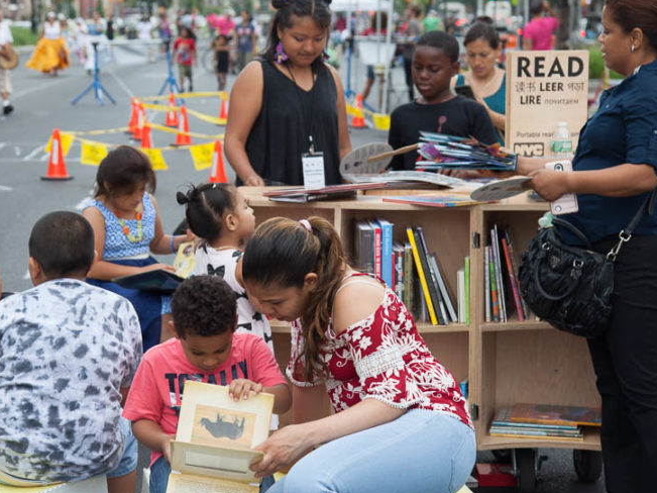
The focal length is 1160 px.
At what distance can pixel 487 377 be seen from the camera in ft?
17.3

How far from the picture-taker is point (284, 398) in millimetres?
3812

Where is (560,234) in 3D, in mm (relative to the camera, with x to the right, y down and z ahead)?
(875, -44, 4353)

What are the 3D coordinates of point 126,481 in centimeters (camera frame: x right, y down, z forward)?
(-72, 84, 414)

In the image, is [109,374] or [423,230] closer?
[109,374]

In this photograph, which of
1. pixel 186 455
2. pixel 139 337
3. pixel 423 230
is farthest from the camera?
pixel 423 230

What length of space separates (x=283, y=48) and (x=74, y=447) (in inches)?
99.7

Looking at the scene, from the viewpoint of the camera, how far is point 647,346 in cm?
426

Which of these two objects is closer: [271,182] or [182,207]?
[271,182]

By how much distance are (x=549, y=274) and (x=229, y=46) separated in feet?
91.4

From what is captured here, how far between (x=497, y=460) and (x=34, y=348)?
255cm

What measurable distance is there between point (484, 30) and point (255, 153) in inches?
118

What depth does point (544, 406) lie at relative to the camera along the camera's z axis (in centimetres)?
525

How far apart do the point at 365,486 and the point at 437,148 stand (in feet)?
6.39

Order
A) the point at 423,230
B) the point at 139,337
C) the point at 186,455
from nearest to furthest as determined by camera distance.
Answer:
1. the point at 186,455
2. the point at 139,337
3. the point at 423,230

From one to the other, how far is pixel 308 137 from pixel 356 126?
15041 millimetres

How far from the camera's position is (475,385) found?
487 centimetres

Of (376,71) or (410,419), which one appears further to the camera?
(376,71)

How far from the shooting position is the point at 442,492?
11.4ft

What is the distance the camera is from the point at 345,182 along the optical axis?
217 inches

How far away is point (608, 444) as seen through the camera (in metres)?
4.48

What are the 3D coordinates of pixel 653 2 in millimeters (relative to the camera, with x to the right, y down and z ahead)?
(1126, -844, 3996)

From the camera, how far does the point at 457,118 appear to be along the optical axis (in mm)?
5815
